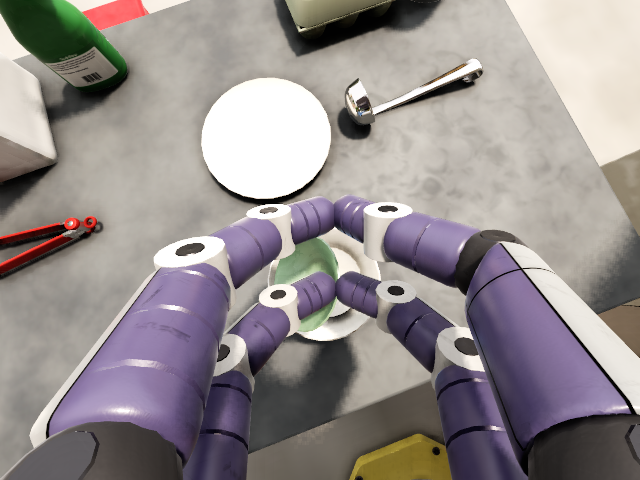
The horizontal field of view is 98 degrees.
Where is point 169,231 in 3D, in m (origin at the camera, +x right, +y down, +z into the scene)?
(-0.203, -0.011, 0.376)

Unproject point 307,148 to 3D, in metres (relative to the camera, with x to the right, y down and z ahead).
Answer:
(-0.017, -0.127, 0.387)

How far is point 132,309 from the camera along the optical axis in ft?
0.27

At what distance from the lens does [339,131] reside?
39.3 centimetres

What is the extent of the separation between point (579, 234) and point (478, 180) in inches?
5.70

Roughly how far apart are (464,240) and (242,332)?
0.396 feet

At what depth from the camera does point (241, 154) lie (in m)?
0.39

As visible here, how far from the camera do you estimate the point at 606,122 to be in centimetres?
115.4

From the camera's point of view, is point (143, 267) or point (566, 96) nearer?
point (143, 267)

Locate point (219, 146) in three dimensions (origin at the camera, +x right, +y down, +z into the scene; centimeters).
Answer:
(-13.9, -12.9, 38.6)

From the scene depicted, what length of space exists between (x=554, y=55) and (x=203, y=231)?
163.5 centimetres

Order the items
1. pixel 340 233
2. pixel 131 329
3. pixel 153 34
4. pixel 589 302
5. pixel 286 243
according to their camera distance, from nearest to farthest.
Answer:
1. pixel 131 329
2. pixel 286 243
3. pixel 340 233
4. pixel 589 302
5. pixel 153 34

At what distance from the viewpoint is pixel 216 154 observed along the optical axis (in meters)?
0.38

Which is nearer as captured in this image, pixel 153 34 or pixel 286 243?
pixel 286 243

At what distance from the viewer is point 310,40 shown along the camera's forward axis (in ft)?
1.37

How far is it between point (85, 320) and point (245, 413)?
36.2 cm

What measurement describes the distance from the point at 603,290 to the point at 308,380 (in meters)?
0.39

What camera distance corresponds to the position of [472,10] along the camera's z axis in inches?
16.47

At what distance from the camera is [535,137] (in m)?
0.39

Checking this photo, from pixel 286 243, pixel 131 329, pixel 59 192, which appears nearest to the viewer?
pixel 131 329

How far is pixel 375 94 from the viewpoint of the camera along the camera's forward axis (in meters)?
0.40

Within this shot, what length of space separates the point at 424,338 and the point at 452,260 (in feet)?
0.18
